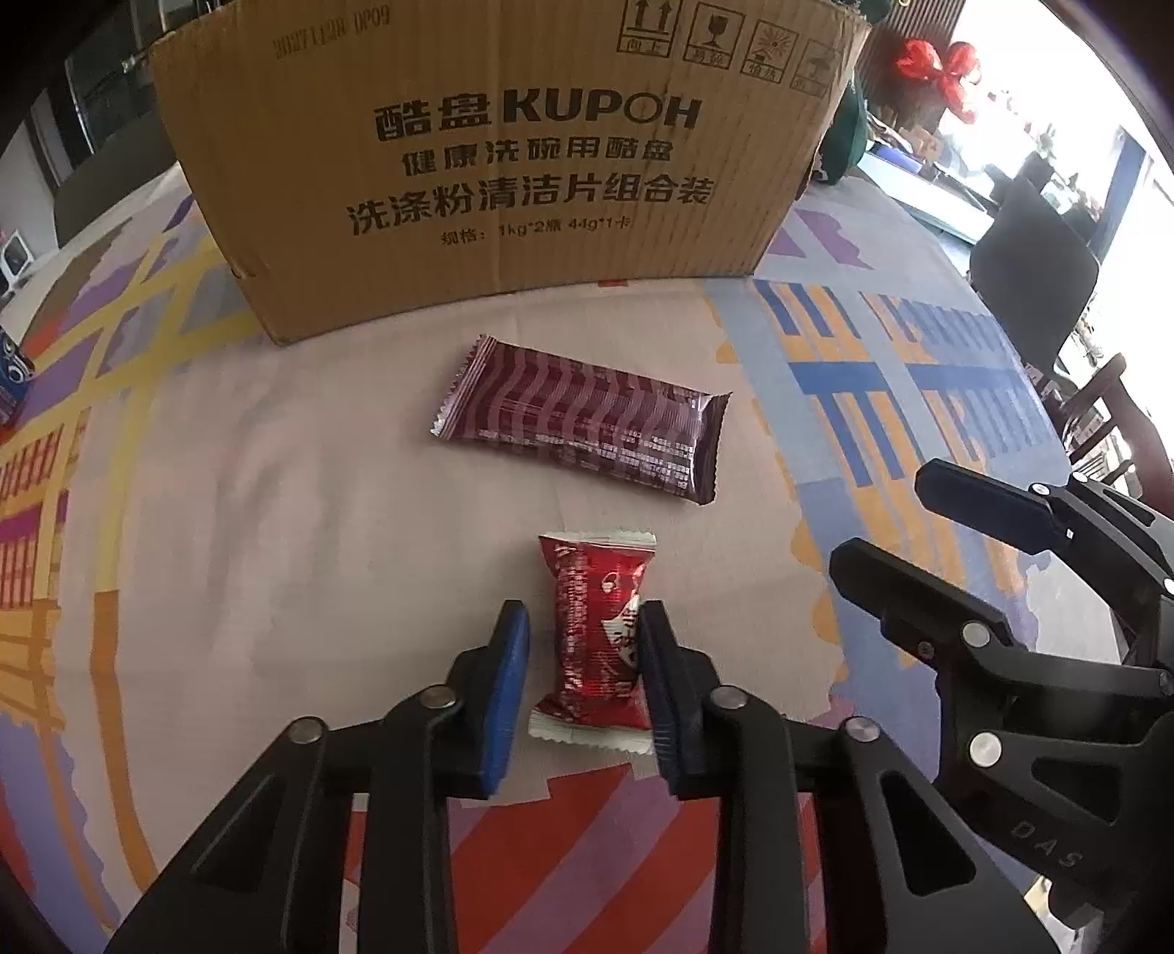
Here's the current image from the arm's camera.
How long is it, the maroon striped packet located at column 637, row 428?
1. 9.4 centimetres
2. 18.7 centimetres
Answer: 1
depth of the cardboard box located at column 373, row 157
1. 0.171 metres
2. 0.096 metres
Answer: 2
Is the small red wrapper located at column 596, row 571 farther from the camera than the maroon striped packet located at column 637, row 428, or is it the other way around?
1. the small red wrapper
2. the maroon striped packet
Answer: 2
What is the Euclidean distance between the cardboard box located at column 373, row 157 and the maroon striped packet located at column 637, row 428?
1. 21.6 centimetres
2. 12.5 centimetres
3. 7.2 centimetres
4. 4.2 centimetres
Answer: 2
